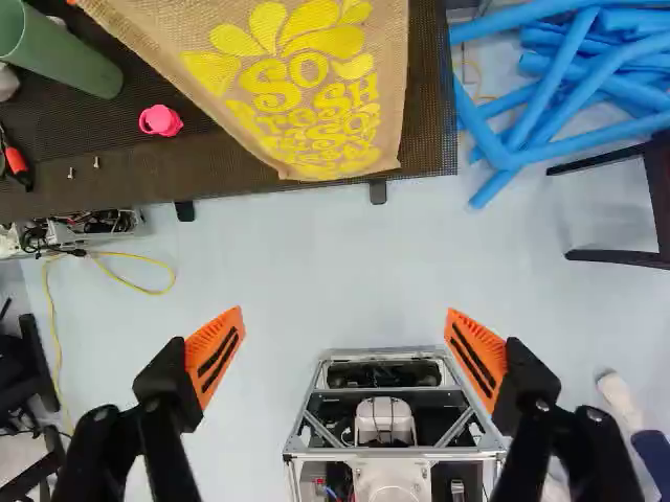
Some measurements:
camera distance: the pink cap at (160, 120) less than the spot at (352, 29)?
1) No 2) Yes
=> 1) No
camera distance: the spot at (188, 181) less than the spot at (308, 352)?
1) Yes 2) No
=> 1) Yes
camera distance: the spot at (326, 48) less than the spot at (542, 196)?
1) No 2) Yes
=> 2) Yes
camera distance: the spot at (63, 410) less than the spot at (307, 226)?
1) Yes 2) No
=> 2) No
